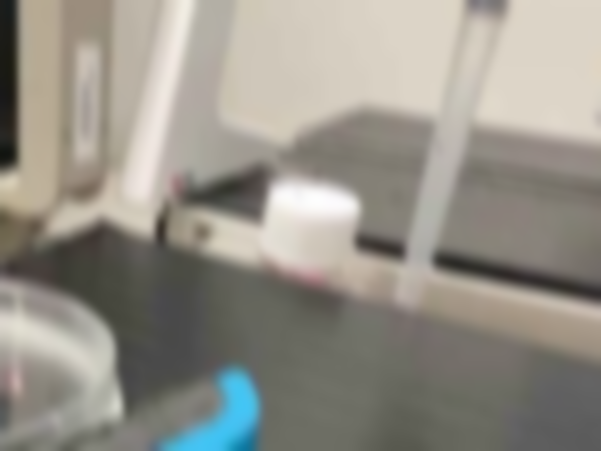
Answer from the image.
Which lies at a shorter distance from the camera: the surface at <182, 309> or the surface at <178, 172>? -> The surface at <182, 309>.
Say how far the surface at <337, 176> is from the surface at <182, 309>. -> 282 millimetres.
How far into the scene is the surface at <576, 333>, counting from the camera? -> 408 millimetres.
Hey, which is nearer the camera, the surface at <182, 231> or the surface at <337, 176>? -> The surface at <182, 231>.
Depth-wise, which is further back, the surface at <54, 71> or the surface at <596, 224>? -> The surface at <596, 224>.
